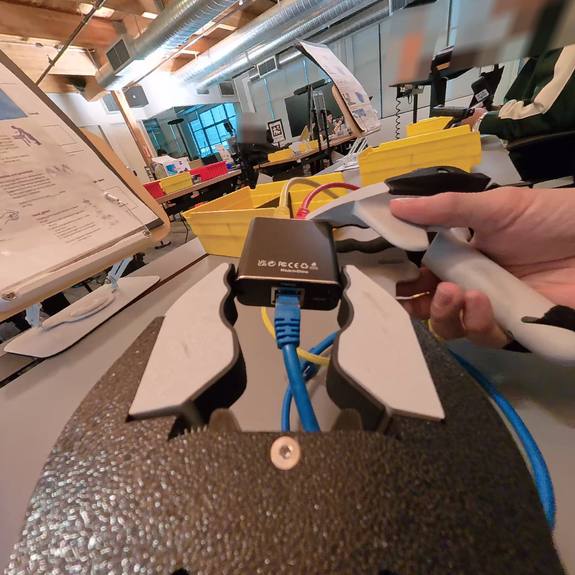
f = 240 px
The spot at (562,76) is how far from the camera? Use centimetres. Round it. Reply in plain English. About 63 cm.
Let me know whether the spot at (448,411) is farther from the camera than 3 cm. Yep
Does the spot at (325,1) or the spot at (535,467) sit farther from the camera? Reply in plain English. The spot at (325,1), by depth.
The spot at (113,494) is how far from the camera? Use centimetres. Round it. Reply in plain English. 4 cm, roughly.
